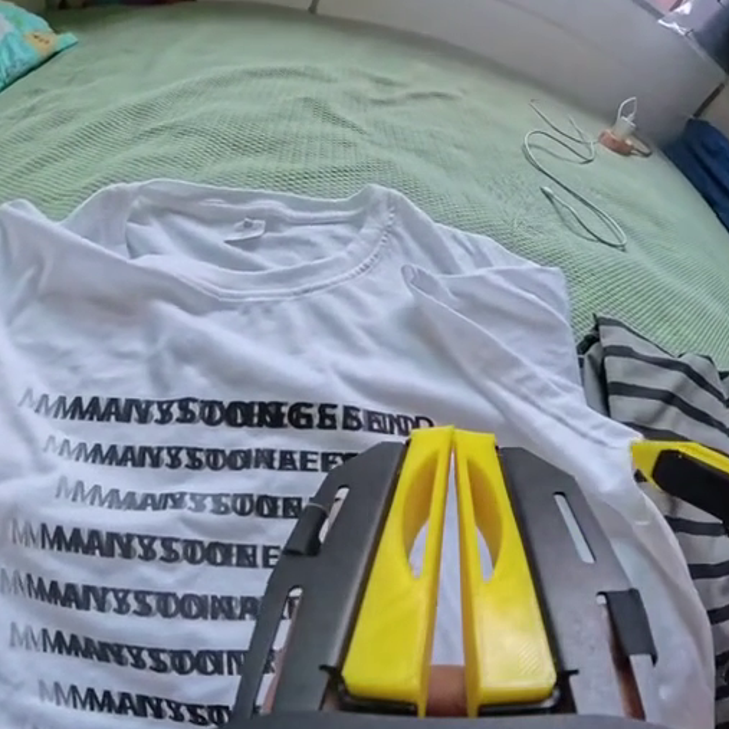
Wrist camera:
measured depth of the spot at (598, 659) (cm) ... 5
further back: the spot at (118, 446) or the spot at (411, 407) ... spot at (411, 407)
the spot at (598, 659) to the spot at (118, 446) straight line (cm) ... 26
more distant of the spot at (268, 383) / the spot at (541, 193) ... spot at (541, 193)
distance from the spot at (411, 407) to the spot at (187, 662) (cm) ... 21
